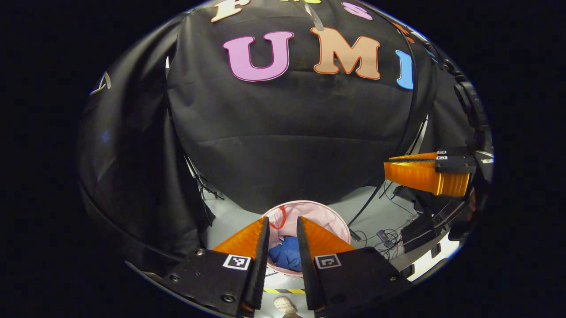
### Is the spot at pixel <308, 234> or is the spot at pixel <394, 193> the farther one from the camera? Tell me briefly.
The spot at pixel <394, 193>, by depth.

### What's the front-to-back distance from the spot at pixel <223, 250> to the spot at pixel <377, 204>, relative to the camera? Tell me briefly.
Roughly 628mm.

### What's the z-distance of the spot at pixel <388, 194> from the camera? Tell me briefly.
Somewhere near 713mm.

